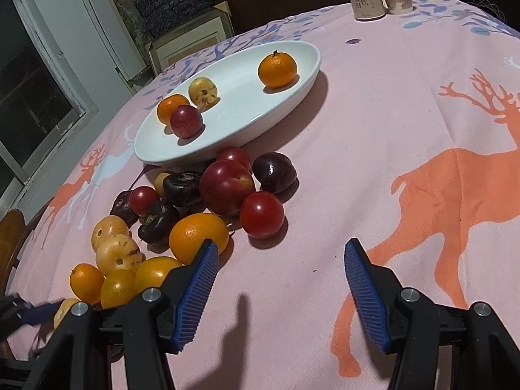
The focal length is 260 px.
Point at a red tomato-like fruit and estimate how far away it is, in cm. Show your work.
Pixel: (263, 216)
Opposite edges: (254, 193), (268, 236)
Apparent size = √((268 - 254)² + (236 - 193)²) = 45 px
Real size ≈ 2.8 cm
Depth = focal length · real size / apparent size = 260 · 2.8 / 45 = 16.2 cm
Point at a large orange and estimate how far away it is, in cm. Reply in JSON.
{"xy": [85, 278], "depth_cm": 16.3}
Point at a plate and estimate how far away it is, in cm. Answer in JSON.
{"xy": [249, 109], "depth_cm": 29.3}
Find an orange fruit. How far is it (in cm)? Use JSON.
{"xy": [192, 230], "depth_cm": 15.5}
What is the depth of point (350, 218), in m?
0.153
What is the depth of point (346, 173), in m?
0.181
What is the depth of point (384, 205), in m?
0.148
